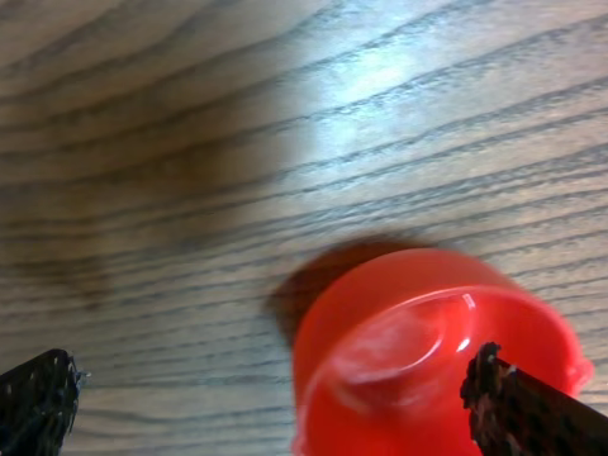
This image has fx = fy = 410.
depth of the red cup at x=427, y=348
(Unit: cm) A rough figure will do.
From the viewpoint of this photo, the red cup at x=427, y=348 is 12 cm away.

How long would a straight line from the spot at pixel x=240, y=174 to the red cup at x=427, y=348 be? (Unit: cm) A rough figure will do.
From the spot at pixel x=240, y=174 to the red cup at x=427, y=348 it is 7 cm.

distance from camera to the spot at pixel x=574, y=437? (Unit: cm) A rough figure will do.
The range from the camera to the spot at pixel x=574, y=437 is 7 cm.

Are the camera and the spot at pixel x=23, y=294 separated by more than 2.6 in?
Yes.

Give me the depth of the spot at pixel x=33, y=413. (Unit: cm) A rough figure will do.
The estimated depth of the spot at pixel x=33, y=413 from the camera is 8 cm.

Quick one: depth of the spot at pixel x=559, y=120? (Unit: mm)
The depth of the spot at pixel x=559, y=120 is 109 mm.

